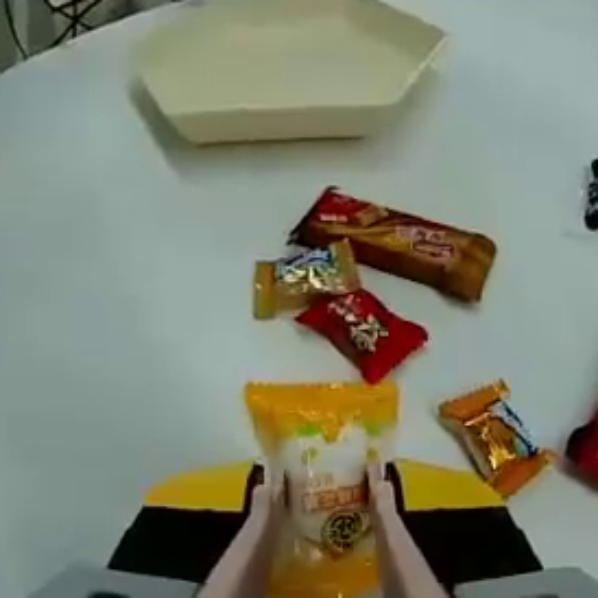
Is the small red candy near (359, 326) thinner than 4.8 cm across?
Yes
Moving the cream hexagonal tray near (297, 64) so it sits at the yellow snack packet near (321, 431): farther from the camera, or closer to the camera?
closer
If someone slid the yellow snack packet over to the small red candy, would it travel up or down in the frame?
up
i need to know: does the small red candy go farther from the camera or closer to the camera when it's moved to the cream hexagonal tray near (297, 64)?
farther
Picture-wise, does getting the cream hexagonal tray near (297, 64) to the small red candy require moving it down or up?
down
